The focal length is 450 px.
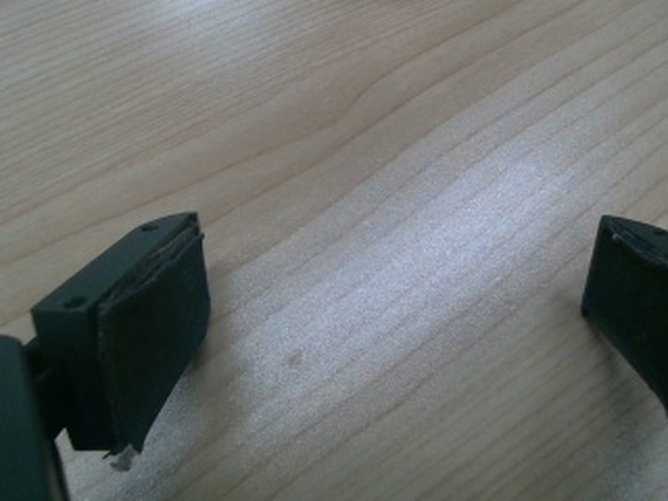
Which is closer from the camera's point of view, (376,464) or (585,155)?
(376,464)

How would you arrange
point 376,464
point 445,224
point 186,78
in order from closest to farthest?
1. point 376,464
2. point 445,224
3. point 186,78

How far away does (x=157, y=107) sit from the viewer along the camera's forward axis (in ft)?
0.418

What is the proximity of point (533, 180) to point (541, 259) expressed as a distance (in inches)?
0.87

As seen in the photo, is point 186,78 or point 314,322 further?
point 186,78

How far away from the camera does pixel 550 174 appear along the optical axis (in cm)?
11.4

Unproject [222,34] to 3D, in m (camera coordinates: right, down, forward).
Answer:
(-0.033, -0.065, 0.138)

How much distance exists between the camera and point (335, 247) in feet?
0.355

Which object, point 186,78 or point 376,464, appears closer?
point 376,464

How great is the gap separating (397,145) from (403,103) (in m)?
0.014

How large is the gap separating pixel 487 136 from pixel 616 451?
0.080m

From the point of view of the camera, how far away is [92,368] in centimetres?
6.5

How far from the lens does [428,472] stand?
0.088m

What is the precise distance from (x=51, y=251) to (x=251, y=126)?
0.187ft

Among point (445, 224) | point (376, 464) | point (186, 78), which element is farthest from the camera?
point (186, 78)

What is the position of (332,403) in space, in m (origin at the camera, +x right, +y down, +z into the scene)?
(0.000, 0.032, 0.094)

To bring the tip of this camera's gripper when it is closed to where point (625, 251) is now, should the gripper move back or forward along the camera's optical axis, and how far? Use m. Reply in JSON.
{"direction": "back", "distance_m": 0.035}

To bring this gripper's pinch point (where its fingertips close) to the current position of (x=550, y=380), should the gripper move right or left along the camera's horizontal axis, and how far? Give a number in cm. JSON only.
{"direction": "right", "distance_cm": 3.3}

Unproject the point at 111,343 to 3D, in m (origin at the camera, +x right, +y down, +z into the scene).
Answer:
(-0.031, 0.013, 0.066)

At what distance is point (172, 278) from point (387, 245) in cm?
4.9

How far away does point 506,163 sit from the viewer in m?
0.115

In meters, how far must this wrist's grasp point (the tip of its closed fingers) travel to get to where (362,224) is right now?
0.007

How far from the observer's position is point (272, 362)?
9.8 cm

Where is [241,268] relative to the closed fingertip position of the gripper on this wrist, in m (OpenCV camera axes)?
(-0.034, 0.009, 0.000)

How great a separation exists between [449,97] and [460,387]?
0.258 ft

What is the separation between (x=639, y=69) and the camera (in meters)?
0.126

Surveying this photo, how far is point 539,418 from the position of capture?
0.091 metres
